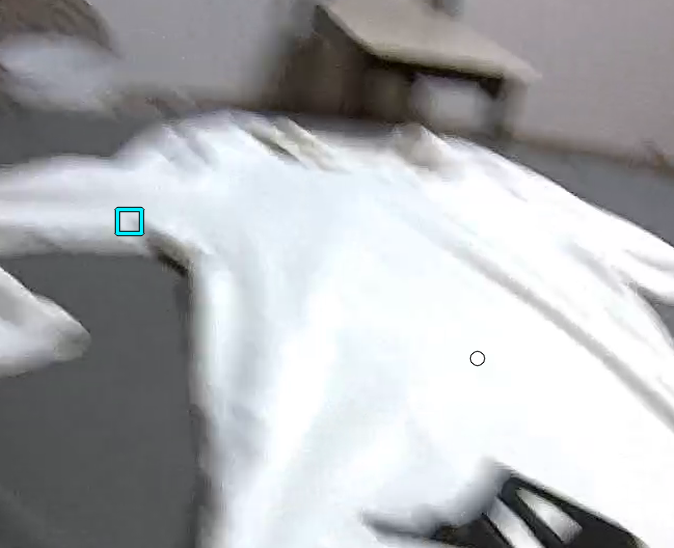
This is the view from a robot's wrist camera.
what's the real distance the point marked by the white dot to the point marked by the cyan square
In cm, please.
28.8
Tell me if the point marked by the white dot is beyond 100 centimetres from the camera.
Nope
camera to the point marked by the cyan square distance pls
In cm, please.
60.1
